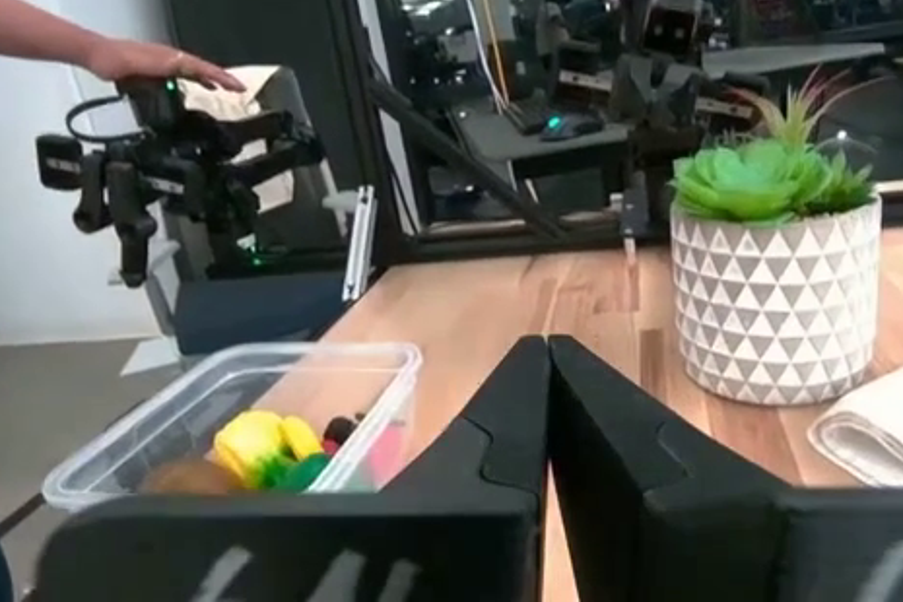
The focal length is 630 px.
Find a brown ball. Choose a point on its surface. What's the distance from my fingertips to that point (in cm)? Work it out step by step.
Where the fingertips would meet: at (553, 361), depth: about 10.9 cm
Brown ball: at (189, 476), depth: about 36.6 cm
Ahead = object depth - fingertip depth = 36.6 - 10.9 = 25.7 cm
Right of the fingertips: about -18.7 cm
Down from the fingertips: about 11.2 cm
Total distance = sqrt(ahead^2 + right^2 + down^2) = sqrt(25.7^2 + (-18.7)^2 + 11.2^2) = 33.7 cm
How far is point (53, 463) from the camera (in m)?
2.061
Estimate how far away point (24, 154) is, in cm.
277.2
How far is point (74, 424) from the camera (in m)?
2.305
